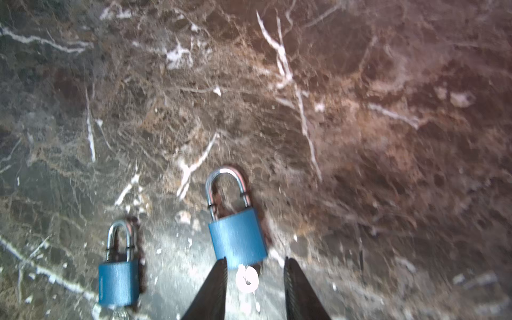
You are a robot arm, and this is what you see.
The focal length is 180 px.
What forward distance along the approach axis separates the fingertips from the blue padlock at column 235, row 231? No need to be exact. 5 cm
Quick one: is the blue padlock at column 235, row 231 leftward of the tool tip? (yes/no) yes
